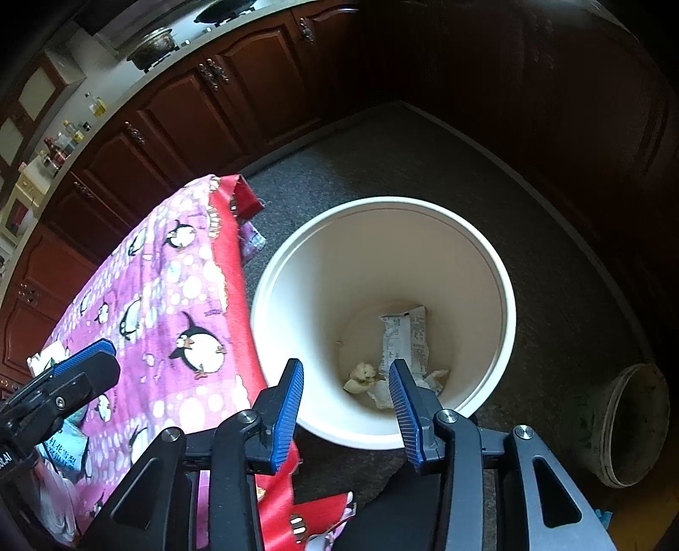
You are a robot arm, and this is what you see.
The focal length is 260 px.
(1) i need the depth for the white round bin seen at (489, 271)
Use inches. Tell me briefly.
Solution: Roughly 9.3 inches from the viewpoint.
(2) How long would a straight line from the pink penguin cloth seen at (169, 305) to the crumpled brown paper ball seen at (360, 375) be in inches? Answer in a sentence.
Solution: They're about 12.7 inches apart.
(3) I want to know how far the printed wrapper seen at (405, 338) is from the camera. Use inches. Answer in a sentence.
Solution: I'd estimate 17.3 inches.
(4) I want to know how far the red underlay seen at (245, 198) is from the camera. Use inches. Answer in a sentence.
Solution: It's roughly 15.4 inches from the lens.
(5) How much further from the camera does the crumpled brown paper ball seen at (360, 375) appear to be than the pink penguin cloth seen at (169, 305) in inches? Tell me briefly.
Solution: Roughly 9.2 inches farther from the camera.
(6) How far into the scene is the white scrap seen at (435, 377), counting from the camera in inches? Tell me briefly.
Solution: About 16.0 inches from the camera.
(7) So which is further, pixel (194, 392) or pixel (380, 185)? Tell me briefly.
Solution: Farther: pixel (380, 185)
(8) Which of the two, pixel (307, 301) or pixel (268, 178), is further from the camera? Answer in a sentence.
Solution: Pixel (268, 178) is further away.
